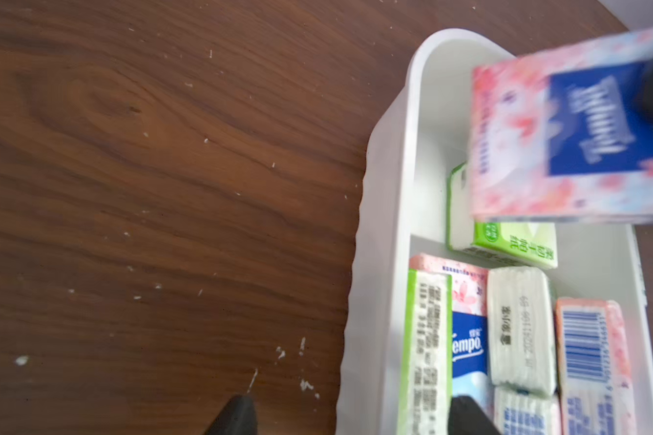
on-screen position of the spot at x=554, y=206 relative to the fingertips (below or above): above
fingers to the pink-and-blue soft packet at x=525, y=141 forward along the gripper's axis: 4 centimeters
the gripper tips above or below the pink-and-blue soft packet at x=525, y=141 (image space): below
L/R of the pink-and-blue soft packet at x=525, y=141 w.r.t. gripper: right
